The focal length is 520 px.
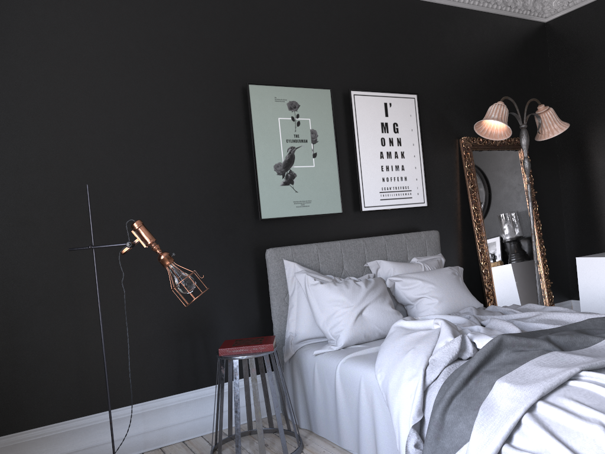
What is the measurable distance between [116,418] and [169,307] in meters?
0.81

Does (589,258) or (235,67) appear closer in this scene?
(235,67)

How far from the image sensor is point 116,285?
3.58 m

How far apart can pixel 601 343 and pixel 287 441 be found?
203 centimetres

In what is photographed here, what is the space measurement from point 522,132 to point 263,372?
3.12m

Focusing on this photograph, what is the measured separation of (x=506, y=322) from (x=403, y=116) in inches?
93.8

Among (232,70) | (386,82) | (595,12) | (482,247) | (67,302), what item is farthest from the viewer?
(595,12)

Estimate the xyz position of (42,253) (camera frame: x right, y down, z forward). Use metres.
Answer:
(-1.67, 0.11, 3.37)

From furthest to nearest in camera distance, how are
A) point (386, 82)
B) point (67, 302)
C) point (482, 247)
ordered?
point (482, 247), point (386, 82), point (67, 302)

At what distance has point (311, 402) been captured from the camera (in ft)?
11.9

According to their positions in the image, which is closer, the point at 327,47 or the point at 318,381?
the point at 318,381

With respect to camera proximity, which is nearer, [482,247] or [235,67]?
[235,67]

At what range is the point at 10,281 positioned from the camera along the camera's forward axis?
3.27m

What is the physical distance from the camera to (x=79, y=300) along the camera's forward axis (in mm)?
3464

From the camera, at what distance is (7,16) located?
10.9ft

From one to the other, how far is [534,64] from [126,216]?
480 cm

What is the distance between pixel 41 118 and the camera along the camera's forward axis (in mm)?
3394

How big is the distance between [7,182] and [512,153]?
4720mm

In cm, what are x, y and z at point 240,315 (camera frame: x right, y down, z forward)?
(-47, 60, 402)

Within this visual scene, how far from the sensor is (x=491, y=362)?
245 cm

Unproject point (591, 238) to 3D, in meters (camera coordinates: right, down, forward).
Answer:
(3.18, 0.01, 5.77)

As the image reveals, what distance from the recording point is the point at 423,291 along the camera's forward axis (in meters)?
4.05

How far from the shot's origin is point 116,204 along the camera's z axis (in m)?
3.60
